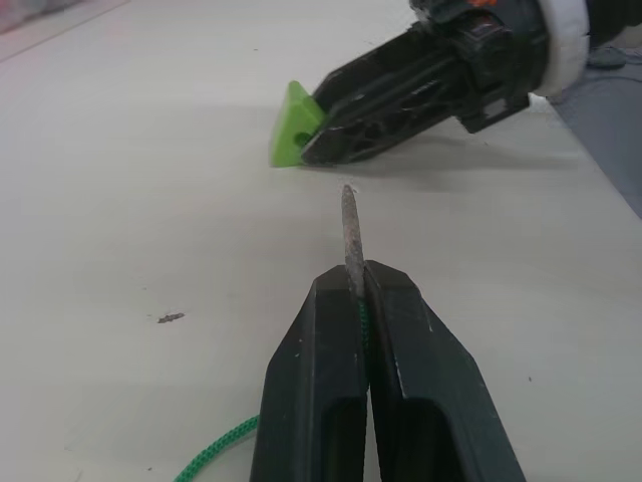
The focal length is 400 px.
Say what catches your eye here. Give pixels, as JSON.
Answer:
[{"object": "lace", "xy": [213, 450]}]

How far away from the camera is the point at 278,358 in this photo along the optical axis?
0.07 m

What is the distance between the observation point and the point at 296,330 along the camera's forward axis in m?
0.07

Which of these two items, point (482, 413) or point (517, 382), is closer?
point (482, 413)

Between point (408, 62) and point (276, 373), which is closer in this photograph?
point (276, 373)

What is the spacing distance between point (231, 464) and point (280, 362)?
4.3 cm

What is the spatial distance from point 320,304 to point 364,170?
12.4cm

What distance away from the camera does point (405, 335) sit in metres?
0.07

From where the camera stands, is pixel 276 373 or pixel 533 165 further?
pixel 533 165

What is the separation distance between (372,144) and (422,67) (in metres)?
0.04

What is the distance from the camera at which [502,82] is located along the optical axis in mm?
150

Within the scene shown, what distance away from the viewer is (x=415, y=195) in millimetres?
173

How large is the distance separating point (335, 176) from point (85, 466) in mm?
139

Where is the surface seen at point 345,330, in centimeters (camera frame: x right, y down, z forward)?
(0.4, 1.6, 6.9)

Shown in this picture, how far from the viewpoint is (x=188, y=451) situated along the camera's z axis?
9.7 cm

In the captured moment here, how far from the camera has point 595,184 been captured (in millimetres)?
178

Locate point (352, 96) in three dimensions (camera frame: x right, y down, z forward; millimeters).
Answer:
(13, -59, 162)

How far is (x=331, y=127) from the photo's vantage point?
160 mm
